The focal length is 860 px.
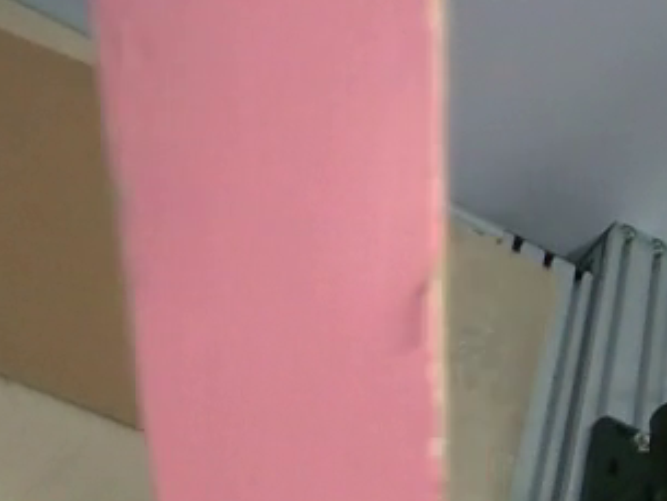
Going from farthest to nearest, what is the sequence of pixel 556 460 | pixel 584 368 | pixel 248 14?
pixel 584 368 > pixel 556 460 > pixel 248 14

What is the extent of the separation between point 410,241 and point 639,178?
76.7cm

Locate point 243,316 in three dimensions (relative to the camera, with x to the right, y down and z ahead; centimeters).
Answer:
(-0.7, 0.5, 6.5)

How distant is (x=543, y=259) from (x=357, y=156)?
0.731 m

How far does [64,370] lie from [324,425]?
491 mm

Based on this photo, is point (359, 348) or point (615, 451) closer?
point (359, 348)

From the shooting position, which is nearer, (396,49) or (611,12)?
(396,49)

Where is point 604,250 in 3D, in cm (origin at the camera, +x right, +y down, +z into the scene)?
(24.0, 0.3, 81.2)

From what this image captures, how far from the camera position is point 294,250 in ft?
0.212

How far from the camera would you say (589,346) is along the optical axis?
0.713 m

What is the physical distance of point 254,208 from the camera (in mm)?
64

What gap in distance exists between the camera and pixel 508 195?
82.7 cm

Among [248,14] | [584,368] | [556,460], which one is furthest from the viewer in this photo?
[584,368]

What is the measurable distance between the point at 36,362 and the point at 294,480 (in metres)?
0.491

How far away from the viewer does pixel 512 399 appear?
0.650m

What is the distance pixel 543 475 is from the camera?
24.06 inches

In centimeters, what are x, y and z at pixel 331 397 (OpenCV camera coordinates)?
(0.0, 1.2, 6.7)

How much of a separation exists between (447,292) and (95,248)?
27.9cm

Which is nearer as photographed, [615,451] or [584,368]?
[615,451]

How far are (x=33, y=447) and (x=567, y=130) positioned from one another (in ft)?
1.699

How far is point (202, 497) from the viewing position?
0.067 metres

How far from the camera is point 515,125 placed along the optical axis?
2.558 feet

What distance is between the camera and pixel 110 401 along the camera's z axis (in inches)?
20.53
